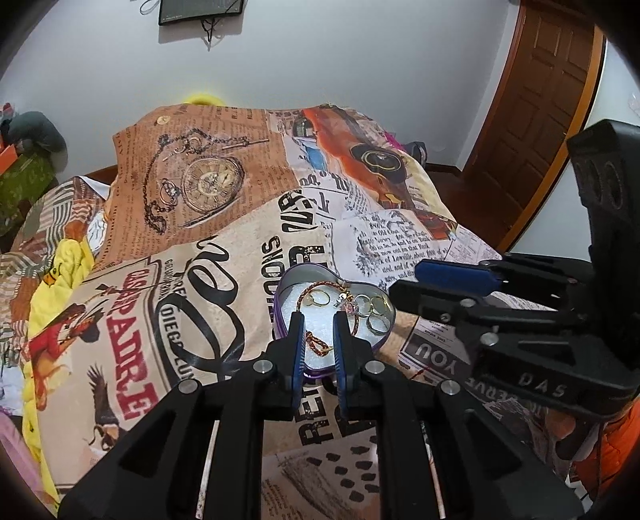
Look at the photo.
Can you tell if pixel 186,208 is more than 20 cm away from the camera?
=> yes
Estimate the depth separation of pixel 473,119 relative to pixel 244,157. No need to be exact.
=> around 112 cm
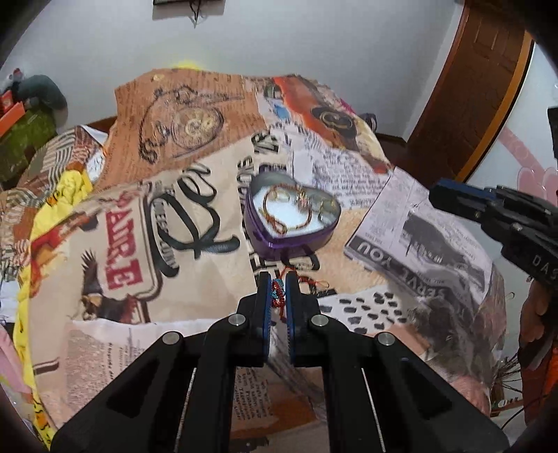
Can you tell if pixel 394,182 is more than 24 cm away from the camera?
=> yes
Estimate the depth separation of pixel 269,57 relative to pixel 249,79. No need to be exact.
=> around 41 cm
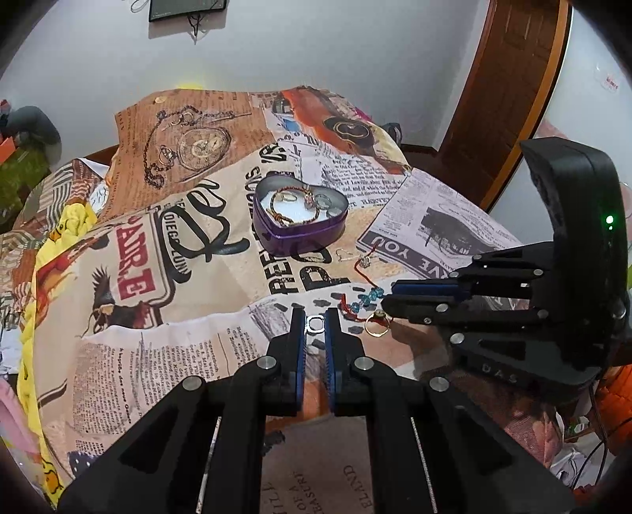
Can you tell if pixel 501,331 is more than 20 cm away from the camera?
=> no
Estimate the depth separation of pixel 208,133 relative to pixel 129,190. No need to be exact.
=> around 9 cm
